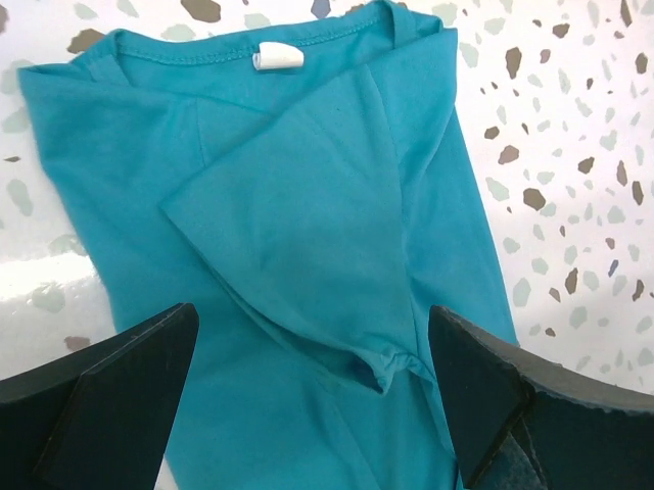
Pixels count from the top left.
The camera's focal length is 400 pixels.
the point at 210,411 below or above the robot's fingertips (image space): below
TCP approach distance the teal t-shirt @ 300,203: 3 in
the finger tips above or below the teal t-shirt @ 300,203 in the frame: below
